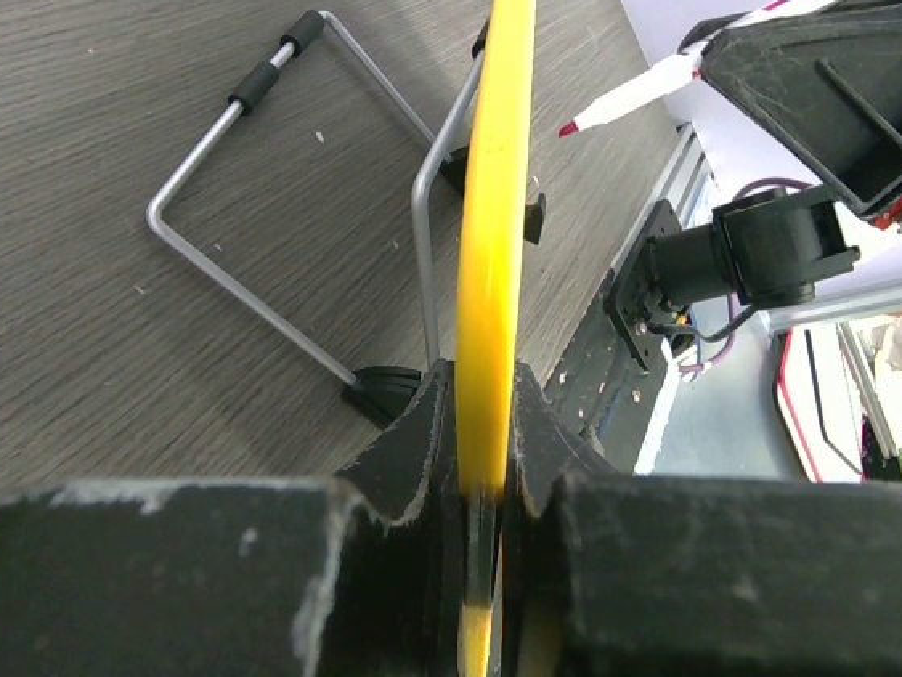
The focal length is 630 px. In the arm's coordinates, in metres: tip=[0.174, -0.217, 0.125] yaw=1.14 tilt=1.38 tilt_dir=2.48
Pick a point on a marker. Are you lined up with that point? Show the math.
Marker: pixel (662, 79)
Where the gripper would land if it went straight down: (223, 431)
Offset right in the picture ≈ 0.045 m
Offset up in the picture ≈ 0.097 m
Picture right, in the arm's axes = (cos(yaw), sin(yaw)) = (cos(1.14), sin(1.14)) = (0.418, 0.909)
Picture up, in the arm's axes = (-sin(yaw), cos(yaw)) = (-0.909, 0.418)
Move = offset right * picture right + offset up * picture up = 0.045 * (0.418, 0.909) + 0.097 * (-0.909, 0.418) = (-0.069, 0.081) m
Target = tip + move = (0.174, -0.217) + (-0.069, 0.081) = (0.105, -0.136) m
Distance to move = sqrt((-0.069)^2 + 0.081^2) = 0.106 m
Lined up (within 0.02 m)? 0.106 >= 0.02, so no
